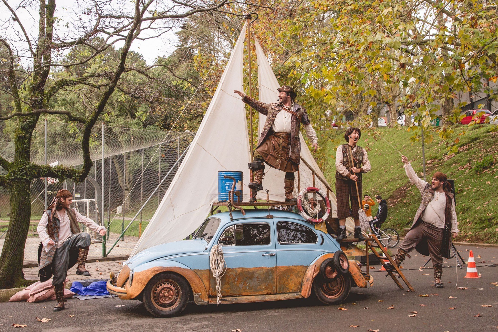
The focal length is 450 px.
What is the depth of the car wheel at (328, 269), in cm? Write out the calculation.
Opposite edges: (324, 260), (333, 280)
Physical size ≈ 33.0 cm
Size in pixels = √((333 - 324)² + (280 - 260)²) = 22 px
Distance from the camera = focal length · physical size / size in pixels = 450 · 33.0 / 22 = 675.0 cm
